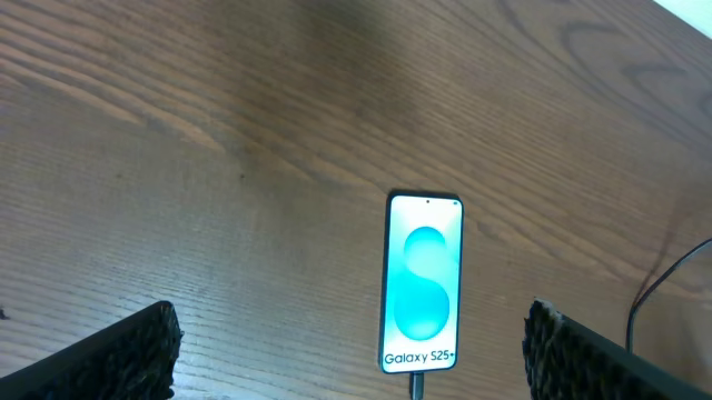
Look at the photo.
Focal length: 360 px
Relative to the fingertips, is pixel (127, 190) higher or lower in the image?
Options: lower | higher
higher
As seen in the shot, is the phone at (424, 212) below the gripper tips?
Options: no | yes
no
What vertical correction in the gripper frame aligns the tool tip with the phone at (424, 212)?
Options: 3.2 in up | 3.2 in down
3.2 in down
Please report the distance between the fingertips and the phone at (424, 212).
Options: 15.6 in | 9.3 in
9.3 in
